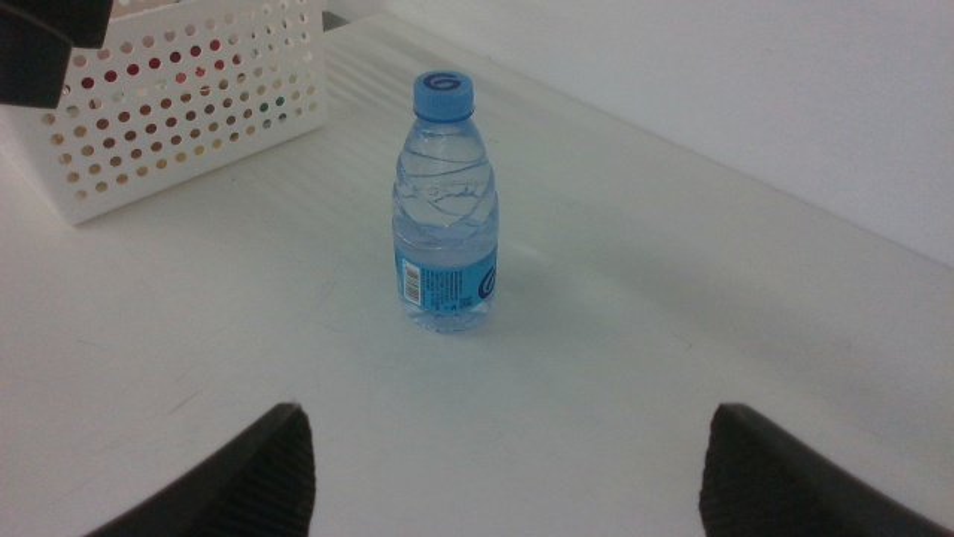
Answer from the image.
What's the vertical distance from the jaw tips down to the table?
232 mm
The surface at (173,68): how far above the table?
103 mm
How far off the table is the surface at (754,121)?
46 mm
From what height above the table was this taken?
335 mm
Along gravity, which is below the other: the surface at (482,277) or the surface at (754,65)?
The surface at (482,277)
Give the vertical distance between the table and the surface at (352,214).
0 mm
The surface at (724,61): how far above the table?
85 mm
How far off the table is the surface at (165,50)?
119 mm
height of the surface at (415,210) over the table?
105 mm
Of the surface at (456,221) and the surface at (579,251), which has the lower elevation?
The surface at (579,251)
